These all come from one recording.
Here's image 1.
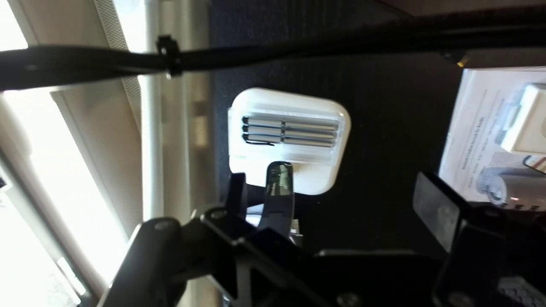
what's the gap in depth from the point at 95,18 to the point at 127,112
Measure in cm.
approx. 10.5 cm

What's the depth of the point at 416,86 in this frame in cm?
approx. 42.5 cm

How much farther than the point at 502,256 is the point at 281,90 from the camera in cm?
approx. 36.6 cm

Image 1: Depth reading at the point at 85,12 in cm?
approx. 42.4 cm

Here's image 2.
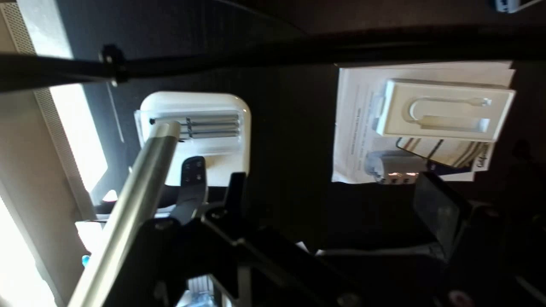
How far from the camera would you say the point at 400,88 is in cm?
approx. 50.1 cm

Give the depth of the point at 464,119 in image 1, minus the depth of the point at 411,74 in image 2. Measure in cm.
-6.7 cm

